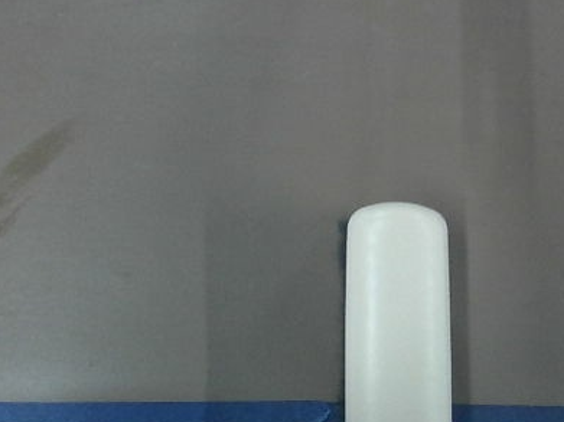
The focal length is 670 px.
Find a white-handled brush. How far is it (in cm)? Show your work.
Position in the image: (395, 359)
Edges: (345, 415), (450, 414)
Size in the image = sqrt((450 - 345)^2 + (415 - 414)^2) = 105 px
Real size ≈ 3.8 cm
Distance = focal length * real size / size in the image = 670 * 3.8 / 105 = 24.2 cm
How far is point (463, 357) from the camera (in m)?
0.296
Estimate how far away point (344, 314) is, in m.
0.294
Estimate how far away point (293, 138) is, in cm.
30.2
